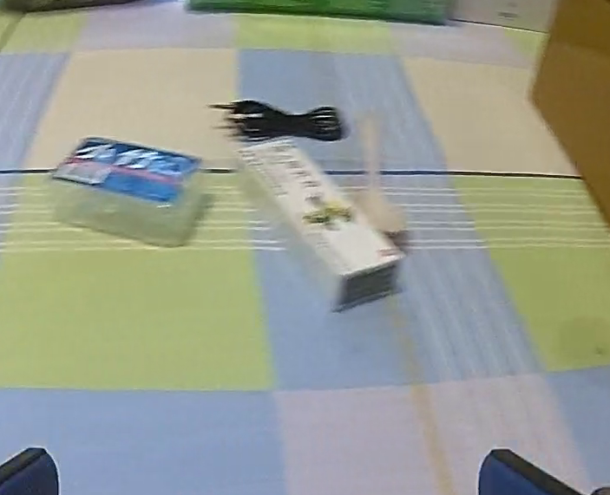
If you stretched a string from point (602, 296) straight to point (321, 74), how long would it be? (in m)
0.29 metres
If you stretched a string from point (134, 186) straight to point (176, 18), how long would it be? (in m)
0.29 metres
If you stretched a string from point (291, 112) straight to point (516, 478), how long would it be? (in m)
0.39 metres
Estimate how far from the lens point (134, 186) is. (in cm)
35 centimetres
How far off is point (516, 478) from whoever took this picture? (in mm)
119 millimetres
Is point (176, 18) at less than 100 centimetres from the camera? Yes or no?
yes
